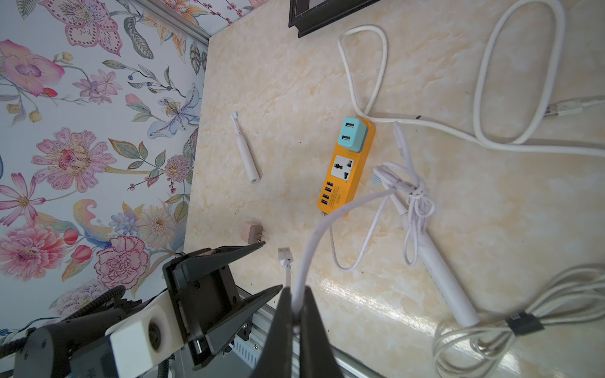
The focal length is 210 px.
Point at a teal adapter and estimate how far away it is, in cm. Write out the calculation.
Position in the image: (352, 133)
Endpoints: (340, 131), (366, 138)
Apparent size = √((366 − 340)² + (138 − 131)²) = 27 px
Real size ≈ 4.2 cm
Depth = focal length × real size / apparent size = 210 × 4.2 / 27 = 32.7 cm
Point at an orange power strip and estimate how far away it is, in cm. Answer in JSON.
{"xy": [344, 176], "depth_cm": 35.3}
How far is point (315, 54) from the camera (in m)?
0.452
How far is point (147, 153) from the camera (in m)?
0.675
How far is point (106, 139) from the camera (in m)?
0.596
